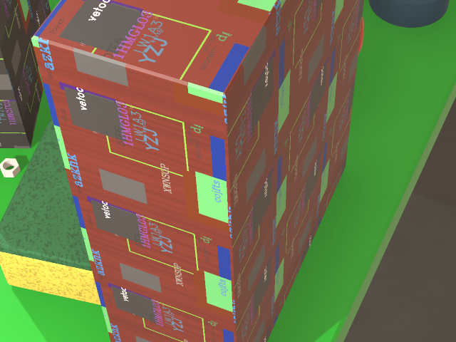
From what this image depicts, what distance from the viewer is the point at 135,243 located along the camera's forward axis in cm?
37.4

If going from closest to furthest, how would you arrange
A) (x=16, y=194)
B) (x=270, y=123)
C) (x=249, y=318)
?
1. (x=270, y=123)
2. (x=249, y=318)
3. (x=16, y=194)

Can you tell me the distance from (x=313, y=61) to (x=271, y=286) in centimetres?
11.3

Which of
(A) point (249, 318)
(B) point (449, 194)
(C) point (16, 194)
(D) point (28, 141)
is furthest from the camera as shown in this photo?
(B) point (449, 194)

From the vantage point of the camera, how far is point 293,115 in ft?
1.230

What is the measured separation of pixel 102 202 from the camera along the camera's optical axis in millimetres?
360

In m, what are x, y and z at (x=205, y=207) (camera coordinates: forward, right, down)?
(0.333, -0.008, 0.013)

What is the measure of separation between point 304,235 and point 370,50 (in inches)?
6.32

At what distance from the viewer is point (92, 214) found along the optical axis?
37.0 cm

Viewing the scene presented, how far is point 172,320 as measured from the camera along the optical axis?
413 millimetres

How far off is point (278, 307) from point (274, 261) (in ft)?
0.173

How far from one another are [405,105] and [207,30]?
0.286 m

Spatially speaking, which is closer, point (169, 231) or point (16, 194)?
point (169, 231)

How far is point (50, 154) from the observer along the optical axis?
0.497 meters

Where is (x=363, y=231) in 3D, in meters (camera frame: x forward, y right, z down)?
(0.510, 0.071, 0.032)

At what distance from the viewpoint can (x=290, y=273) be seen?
18.65 inches

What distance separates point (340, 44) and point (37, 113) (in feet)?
0.712

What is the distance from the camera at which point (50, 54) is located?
302 millimetres

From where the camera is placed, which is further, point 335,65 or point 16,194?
point 16,194

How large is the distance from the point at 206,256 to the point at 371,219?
0.177 metres

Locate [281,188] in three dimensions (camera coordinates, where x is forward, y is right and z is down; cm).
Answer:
(39.5, 2.2, 0.7)

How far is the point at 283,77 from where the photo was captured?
1.116ft
